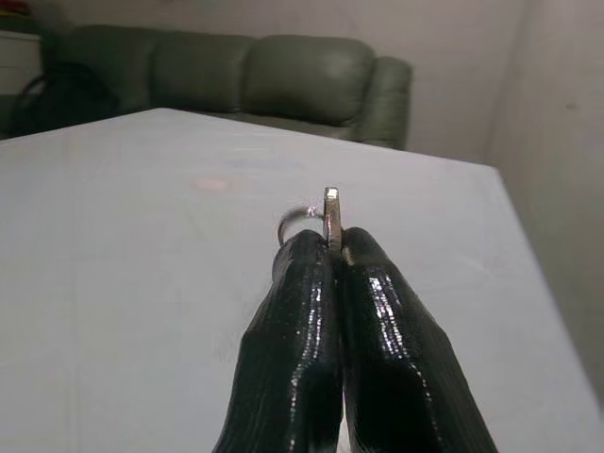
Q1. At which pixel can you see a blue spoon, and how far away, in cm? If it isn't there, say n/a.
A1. n/a

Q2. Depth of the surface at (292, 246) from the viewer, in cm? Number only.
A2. 9

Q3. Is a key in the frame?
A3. yes

